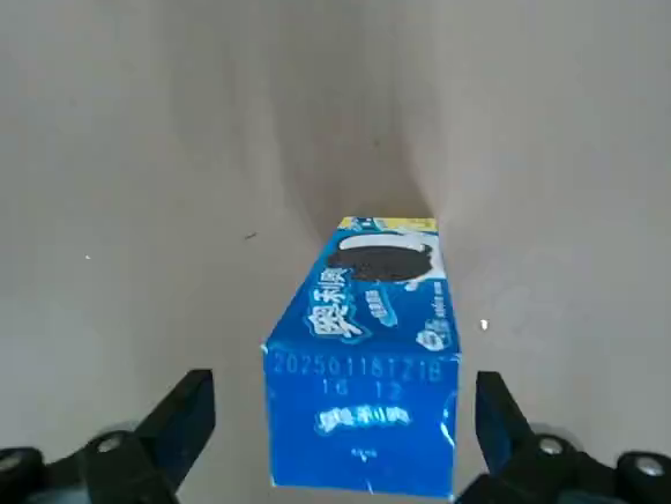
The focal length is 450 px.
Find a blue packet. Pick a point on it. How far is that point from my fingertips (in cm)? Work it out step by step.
Where the fingertips would meet: pixel (347, 378), depth ≈ 15.6 cm
Blue packet: pixel (363, 347), depth ≈ 12.6 cm
Forward = object depth - fingertip depth = 12.6 - 15.6 = -3.0 cm
Right of the fingertips ≈ 0.6 cm
Down from the fingertips ≈ -1.9 cm
Total distance = sqrt(forward^2 + right^2 + down^2) = sqrt((-3.0)^2 + 0.6^2 + (-1.9)^2) = 3.6 cm
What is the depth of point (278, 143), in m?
0.294
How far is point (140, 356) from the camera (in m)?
0.355
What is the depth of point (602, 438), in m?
0.340
